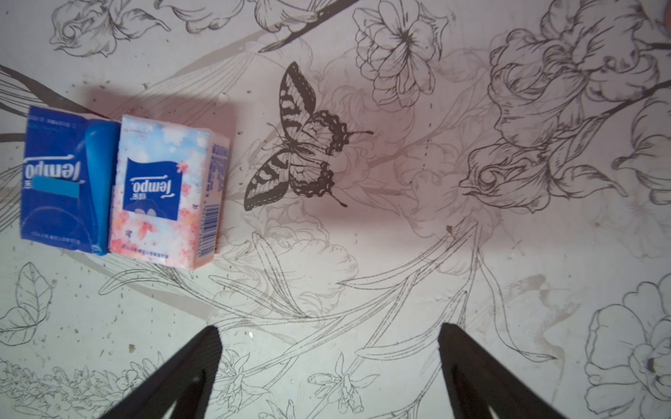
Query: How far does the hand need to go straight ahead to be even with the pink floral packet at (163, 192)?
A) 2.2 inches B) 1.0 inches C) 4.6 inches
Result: A
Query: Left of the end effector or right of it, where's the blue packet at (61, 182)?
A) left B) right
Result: A
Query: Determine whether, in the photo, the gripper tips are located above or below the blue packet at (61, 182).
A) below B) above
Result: A
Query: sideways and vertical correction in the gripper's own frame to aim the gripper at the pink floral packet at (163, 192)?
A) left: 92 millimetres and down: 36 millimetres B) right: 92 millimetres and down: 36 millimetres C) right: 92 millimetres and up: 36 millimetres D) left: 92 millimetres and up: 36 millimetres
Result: D
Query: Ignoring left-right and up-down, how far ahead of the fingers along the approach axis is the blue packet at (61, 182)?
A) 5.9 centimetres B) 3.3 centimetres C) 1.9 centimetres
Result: A
